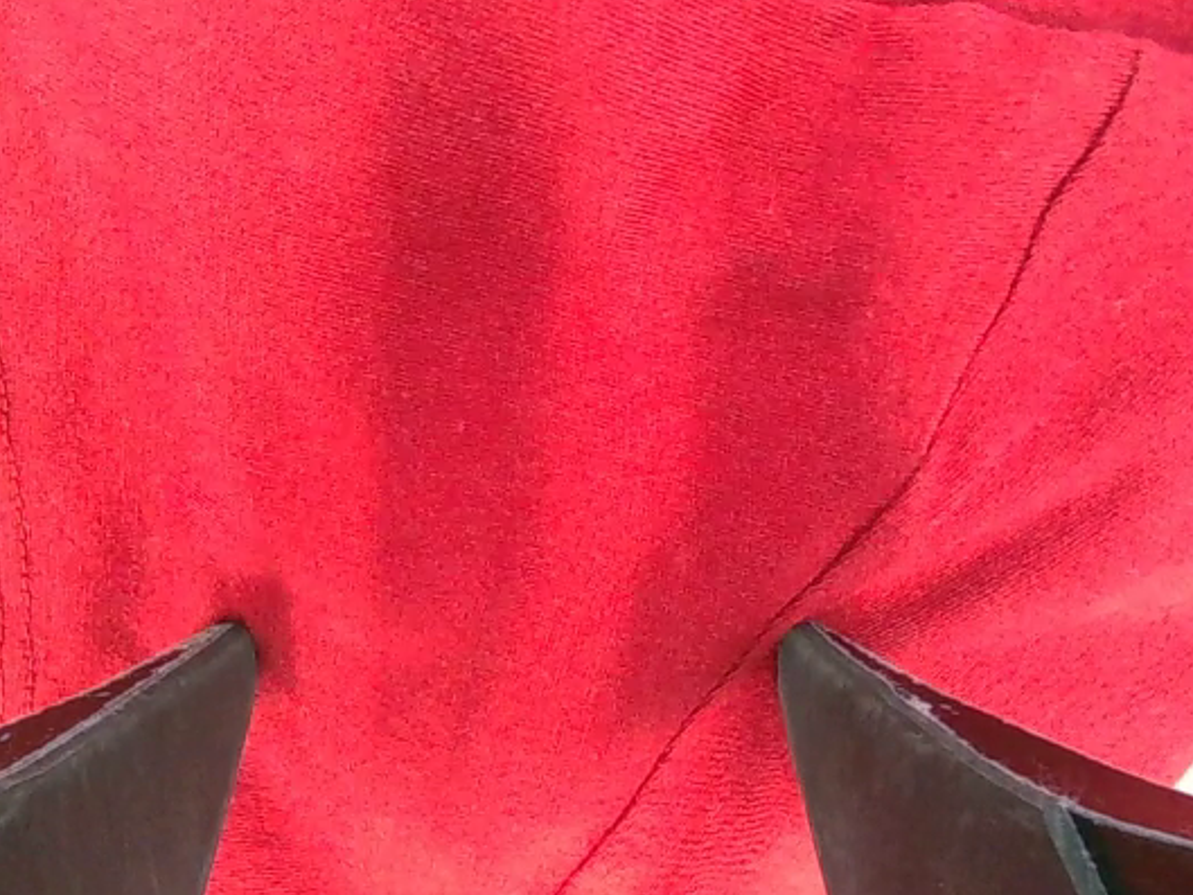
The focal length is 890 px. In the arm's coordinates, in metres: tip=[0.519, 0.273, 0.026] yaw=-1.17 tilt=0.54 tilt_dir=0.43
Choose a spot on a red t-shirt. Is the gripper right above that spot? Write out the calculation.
Red t-shirt: at (526, 337)
Spot straight below the gripper: (512, 634)
Offset right in the picture ~ 0.002 m
Offset up in the picture ~ 0.050 m
Picture right, in the arm's axes = (cos(yaw), sin(yaw)) = (cos(-1.17), sin(-1.17)) = (0.390, -0.921)
Picture up, in the arm's axes = (-sin(yaw), cos(yaw)) = (0.921, 0.390)
Move = offset right * picture right + offset up * picture up = 0.002 * (0.390, -0.921) + 0.050 * (0.921, 0.390) = (0.047, 0.018) m
Goal = tip + move = (0.519, 0.273) + (0.047, 0.018) = (0.566, 0.291) m
Length of the move = sqrt(0.047**2 + 0.018**2) = 0.050 m
Lined up (within 0.02 m)? 0.050 >= 0.02, so no
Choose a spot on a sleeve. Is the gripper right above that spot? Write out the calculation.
Sleeve: at (1058, 569)
Spot straight below the gripper: (512, 634)
Offset right in the picture ~ 0.081 m
Offset up in the picture ~ 0.019 m
Picture right, in the arm's axes = (cos(yaw), sin(yaw)) = (cos(-1.17), sin(-1.17)) = (0.390, -0.921)
Picture up, in the arm's axes = (-sin(yaw), cos(yaw)) = (0.921, 0.390)
Move = offset right * picture right + offset up * picture up = 0.081 * (0.390, -0.921) + 0.019 * (0.921, 0.390) = (0.049, -0.067) m
Goal = tip + move = (0.519, 0.273) + (0.049, -0.067) = (0.568, 0.206) m
Length of the move = sqrt(0.049**2 + (-0.067)**2) = 0.083 m
Lined up (within 0.02 m)? 0.083 >= 0.02, so no
